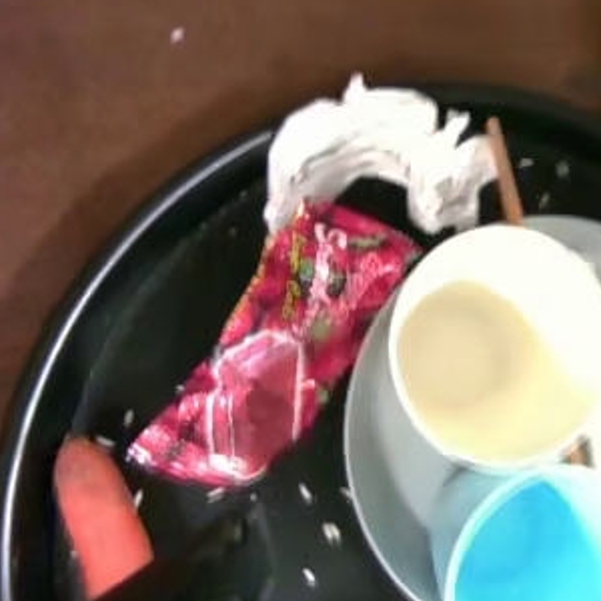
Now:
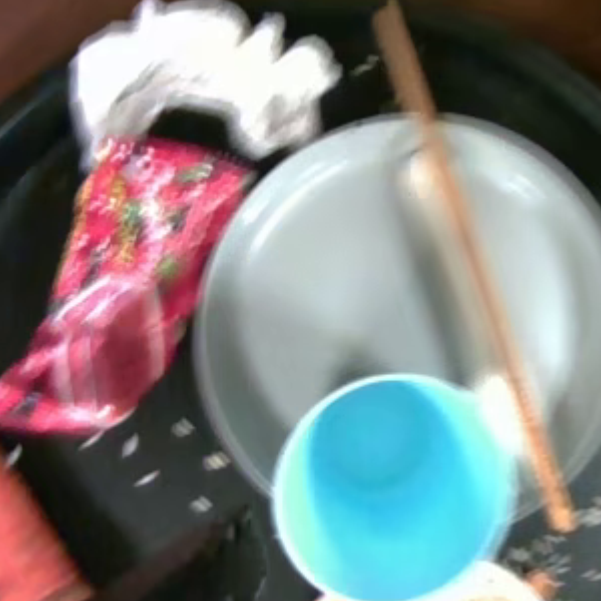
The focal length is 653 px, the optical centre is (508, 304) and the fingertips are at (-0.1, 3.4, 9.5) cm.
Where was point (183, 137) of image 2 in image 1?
[364, 206]
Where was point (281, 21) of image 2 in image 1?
[467, 115]
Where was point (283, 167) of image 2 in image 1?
[445, 246]
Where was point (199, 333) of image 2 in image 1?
[347, 402]
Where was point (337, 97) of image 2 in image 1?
[502, 187]
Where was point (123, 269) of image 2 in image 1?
[283, 323]
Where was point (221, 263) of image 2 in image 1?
[375, 333]
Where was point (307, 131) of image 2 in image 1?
[474, 214]
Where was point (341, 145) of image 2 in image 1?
[499, 233]
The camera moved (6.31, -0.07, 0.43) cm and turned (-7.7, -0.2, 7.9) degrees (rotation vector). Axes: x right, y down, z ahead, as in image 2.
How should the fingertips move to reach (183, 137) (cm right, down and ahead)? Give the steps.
Same point in image 1: (364, 206)
Lens distortion: small
Corrected for the turn = (364, 206) rotated by (7.7, 0.2, -7.9) degrees = (344, 136)
Shift in x = 344 − 183 = 161 px
Pixels from centre = 344 − 508 = -164 px
Depth = (focal length × move right − pixels from centre × move ahead) ÷ shift = (653 × 6.31 − (-164) × 0.43) ÷ 161 = (4120.43 − (-70.52)) ÷ 161 = 4190.95 ÷ 161 = 26.0 cm
Right of the camera ≈ -13.1 cm
Down from the camera ≈ -6.7 cm
From the fingertips = (right, down, depth) − fingertips = (-13.1, -6.7, 26.0) − (-0.1, 3.4, 9.5) = (-13.0, -10.1, 16.5) cm
Would closing now pinch that exact spot? no
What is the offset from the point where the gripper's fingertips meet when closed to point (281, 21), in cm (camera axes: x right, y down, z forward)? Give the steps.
Same point in image 1: (467, 115)
Lens distortion: small
Corrected for the turn = (467, 115) rotated by (7.7, 0.2, -7.9) degrees = (434, 24)
Shift in x = 434 − 281 = 153 px
Pixels from centre = 434 − 508 = -74 px
Depth = (focal length × move right − pixels from centre × move ahead) ÷ shift = (653 × 6.31 − (-74) × 0.43) ÷ 153 = (4120.43 − (-31.82)) ÷ 153 = 4152.25 ÷ 153 = 27.1 cm
Right of the camera ≈ -9.5 cm
Down from the camera ≈ -11.9 cm
From the fingertips = (right, down, depth) − fingertips = (-9.5, -11.9, 27.1) − (-0.1, 3.4, 9.5) = (-9.4, -15.3, 17.6) cm
Would closing now pinch that exact spot? no
